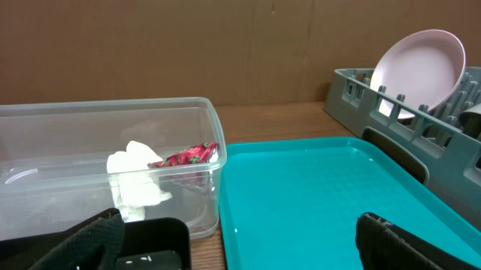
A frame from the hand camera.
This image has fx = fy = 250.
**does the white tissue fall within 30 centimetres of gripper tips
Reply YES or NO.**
YES

